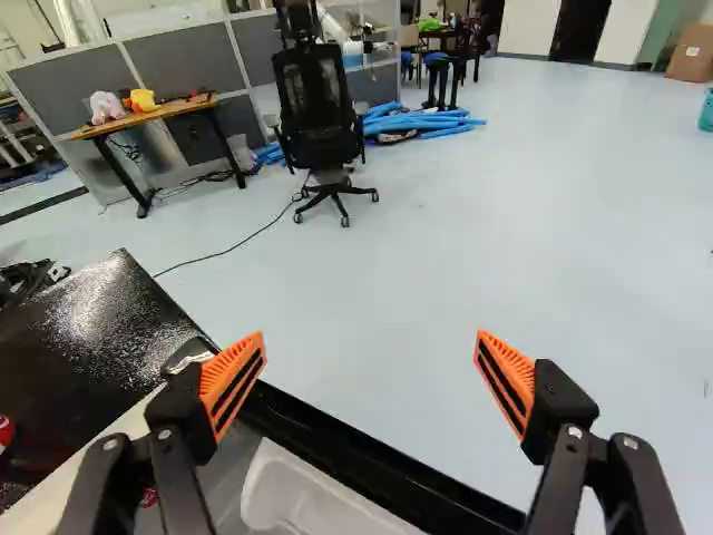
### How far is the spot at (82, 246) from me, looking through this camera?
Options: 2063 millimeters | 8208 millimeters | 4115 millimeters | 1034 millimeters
2063 millimeters

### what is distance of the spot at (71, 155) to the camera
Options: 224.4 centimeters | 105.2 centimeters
224.4 centimeters

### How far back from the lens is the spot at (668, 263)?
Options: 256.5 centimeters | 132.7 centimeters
132.7 centimeters

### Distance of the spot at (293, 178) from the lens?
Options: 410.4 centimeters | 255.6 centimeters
255.6 centimeters

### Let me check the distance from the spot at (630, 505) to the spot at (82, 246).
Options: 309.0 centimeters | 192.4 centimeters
309.0 centimeters

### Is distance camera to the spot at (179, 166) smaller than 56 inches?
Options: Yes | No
No

